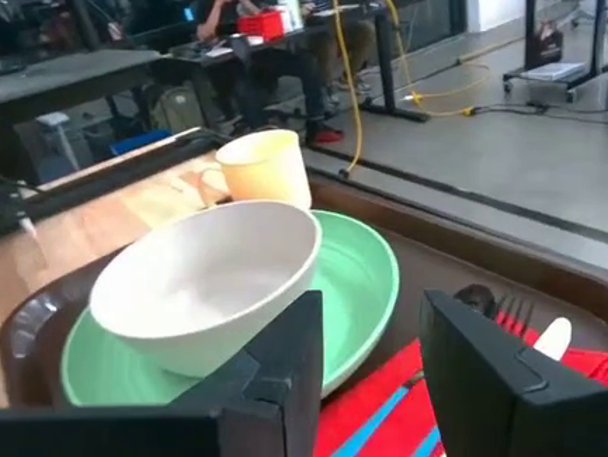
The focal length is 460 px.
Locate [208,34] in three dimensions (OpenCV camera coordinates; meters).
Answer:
(-0.563, -1.150, 2.726)

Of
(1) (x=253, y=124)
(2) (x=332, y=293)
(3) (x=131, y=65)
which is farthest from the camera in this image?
(1) (x=253, y=124)

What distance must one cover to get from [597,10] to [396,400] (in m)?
3.500

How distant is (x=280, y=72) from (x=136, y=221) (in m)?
2.459

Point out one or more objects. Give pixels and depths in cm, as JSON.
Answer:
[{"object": "bowl", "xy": [207, 280], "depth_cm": 43.2}]

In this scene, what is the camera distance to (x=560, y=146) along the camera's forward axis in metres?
2.391

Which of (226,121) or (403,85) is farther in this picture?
(403,85)

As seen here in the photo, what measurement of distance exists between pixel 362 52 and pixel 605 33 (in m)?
1.616

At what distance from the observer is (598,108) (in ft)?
8.857

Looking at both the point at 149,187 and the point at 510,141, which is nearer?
the point at 149,187

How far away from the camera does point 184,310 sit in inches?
16.13

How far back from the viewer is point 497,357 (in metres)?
0.068

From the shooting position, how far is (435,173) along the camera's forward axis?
2423 mm

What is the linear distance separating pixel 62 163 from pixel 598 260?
2744mm

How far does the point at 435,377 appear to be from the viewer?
8.7 cm

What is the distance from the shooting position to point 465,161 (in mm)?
2483

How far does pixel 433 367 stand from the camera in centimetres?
8.9

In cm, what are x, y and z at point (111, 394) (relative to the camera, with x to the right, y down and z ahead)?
(-13.1, 11.3, 31.4)
